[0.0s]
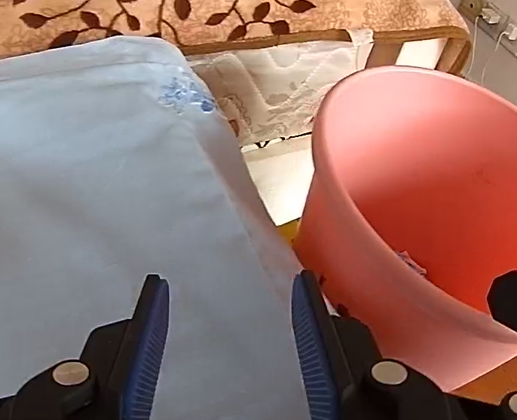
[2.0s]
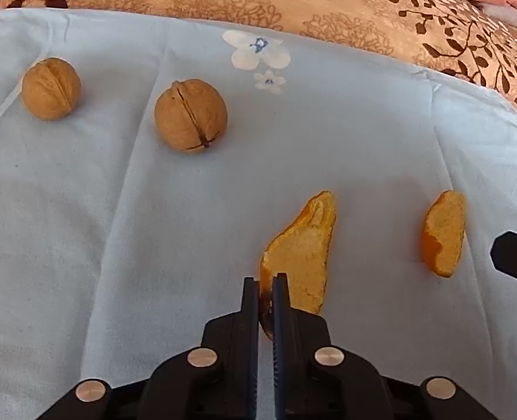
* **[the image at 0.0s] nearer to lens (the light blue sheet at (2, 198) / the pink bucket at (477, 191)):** the light blue sheet
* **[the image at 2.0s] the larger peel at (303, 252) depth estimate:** 0.149 m
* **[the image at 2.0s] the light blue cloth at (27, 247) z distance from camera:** 0.129 m
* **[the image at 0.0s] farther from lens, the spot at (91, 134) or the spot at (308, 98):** the spot at (308, 98)
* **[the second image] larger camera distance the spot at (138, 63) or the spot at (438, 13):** the spot at (438, 13)
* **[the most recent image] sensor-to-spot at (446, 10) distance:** 0.398 m
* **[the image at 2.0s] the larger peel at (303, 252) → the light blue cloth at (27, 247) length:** 0.117 m
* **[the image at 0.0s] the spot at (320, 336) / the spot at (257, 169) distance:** 0.493 m
